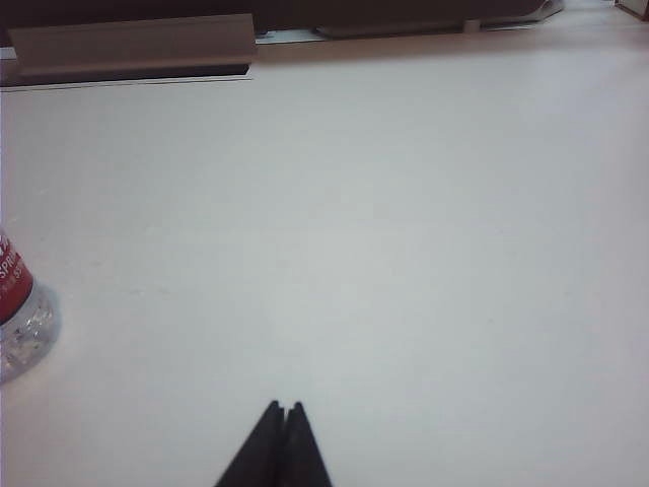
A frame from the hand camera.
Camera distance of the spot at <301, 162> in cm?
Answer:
42.1 centimeters.
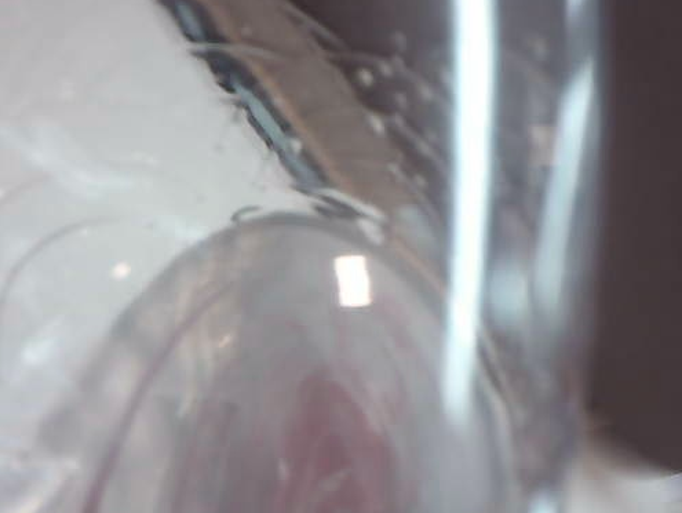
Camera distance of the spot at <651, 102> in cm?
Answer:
51.6 centimeters.
